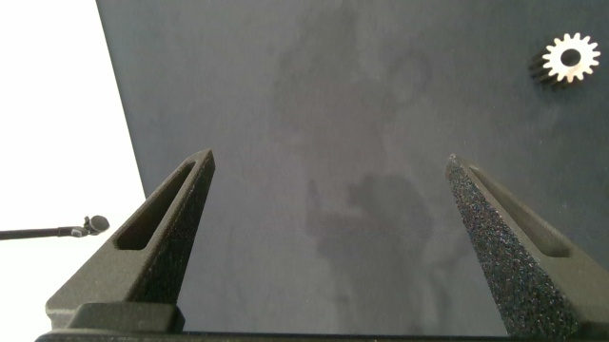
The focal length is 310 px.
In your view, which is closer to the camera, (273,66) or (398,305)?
(398,305)

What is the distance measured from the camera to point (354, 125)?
0.330 m

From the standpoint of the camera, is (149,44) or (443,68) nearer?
(443,68)

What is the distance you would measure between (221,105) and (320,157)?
0.434ft

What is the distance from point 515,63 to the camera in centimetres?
29.5

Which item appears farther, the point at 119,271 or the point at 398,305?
the point at 398,305

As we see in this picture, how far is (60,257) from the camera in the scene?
1.380 feet

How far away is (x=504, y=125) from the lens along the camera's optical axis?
29.8cm

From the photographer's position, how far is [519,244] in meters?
0.080

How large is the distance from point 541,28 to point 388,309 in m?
0.315

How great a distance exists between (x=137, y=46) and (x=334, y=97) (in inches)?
10.22

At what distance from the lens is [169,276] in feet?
0.272

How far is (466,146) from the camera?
306mm

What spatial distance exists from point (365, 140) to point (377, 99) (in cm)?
4.4

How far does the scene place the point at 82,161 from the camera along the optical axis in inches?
15.99

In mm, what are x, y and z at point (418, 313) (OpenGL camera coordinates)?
(119, -149, -320)

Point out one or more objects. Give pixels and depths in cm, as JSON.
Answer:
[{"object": "loose gear", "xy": [571, 59], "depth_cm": 27.0}]

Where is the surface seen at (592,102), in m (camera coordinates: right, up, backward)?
(0.264, 0.063, -0.281)
